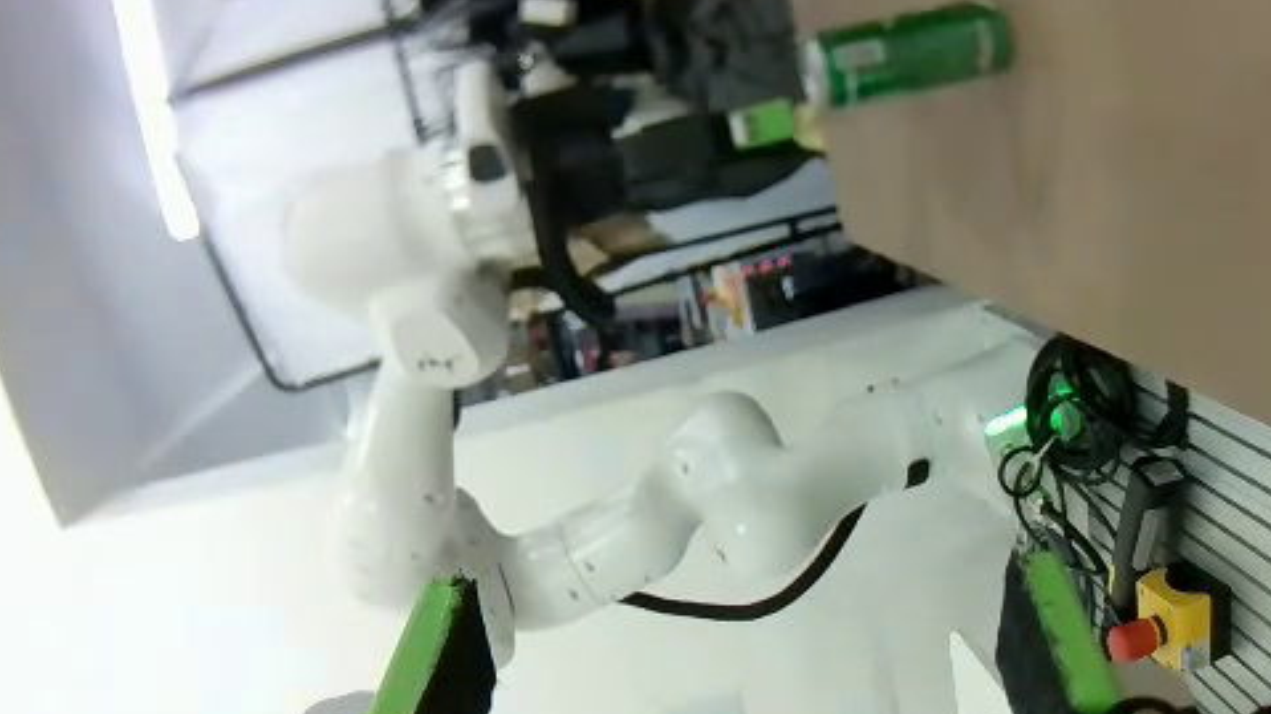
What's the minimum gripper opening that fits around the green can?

1.9 inches.

